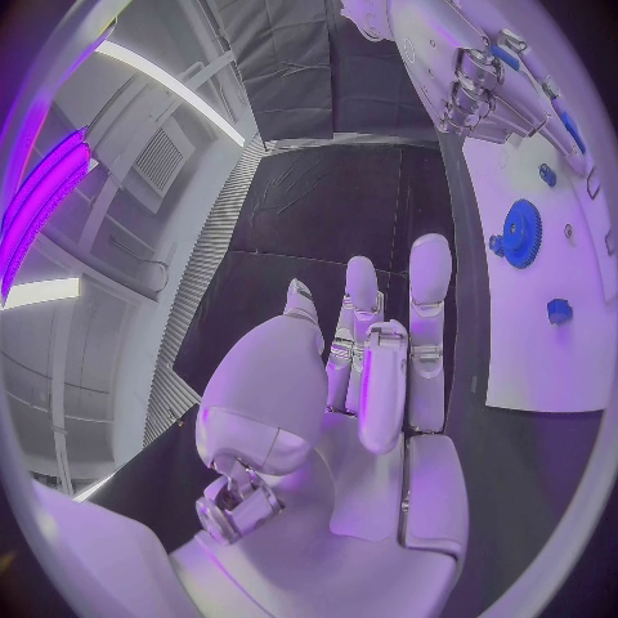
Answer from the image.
### Is the spot at (269, 147) nearer to the point the photo was taken from than the spot at (319, 202)? (yes/no)
no

### Find the distance between the spot at (325, 129) and the spot at (177, 162). Use a full sentence.
The real-world distance between the spot at (325, 129) and the spot at (177, 162) is approximately 1866 mm.

### what is distance of the spot at (232, 241) to the camera
Use a full sentence.
The spot at (232, 241) appears at a camera distance of 1212 mm.

### Estimate the true distance between the spot at (269, 147) and the spot at (160, 383). Use a full sentence.
The 3D distance between the spot at (269, 147) and the spot at (160, 383) comes to 2090 mm.

### farther from camera: the spot at (325, 165) or the spot at (177, 162)? Use a full sentence.
Comparing the spot at (177, 162) and the spot at (325, 165), the more distant object is the spot at (177, 162).

